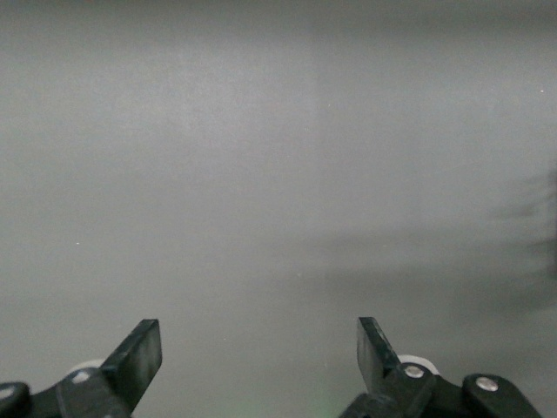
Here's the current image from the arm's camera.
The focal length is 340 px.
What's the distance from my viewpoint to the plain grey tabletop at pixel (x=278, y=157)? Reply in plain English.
I'd say 563 mm.
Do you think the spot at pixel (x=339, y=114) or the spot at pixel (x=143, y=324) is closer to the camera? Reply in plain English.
It's the spot at pixel (x=143, y=324).
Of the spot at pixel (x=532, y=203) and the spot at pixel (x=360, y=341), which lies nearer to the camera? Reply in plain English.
The spot at pixel (x=360, y=341), by the look of it.
